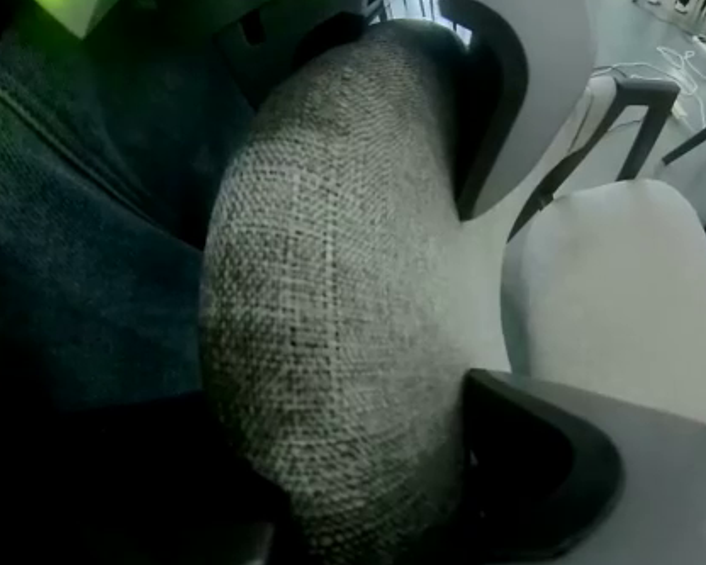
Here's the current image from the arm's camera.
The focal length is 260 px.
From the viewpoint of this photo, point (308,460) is 51 mm away.
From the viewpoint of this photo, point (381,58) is 54 mm away.
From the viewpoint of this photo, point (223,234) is 54 mm away.
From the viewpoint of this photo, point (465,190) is 80 mm away.
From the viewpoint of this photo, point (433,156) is 68 mm away.
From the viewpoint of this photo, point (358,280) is 59 mm away.
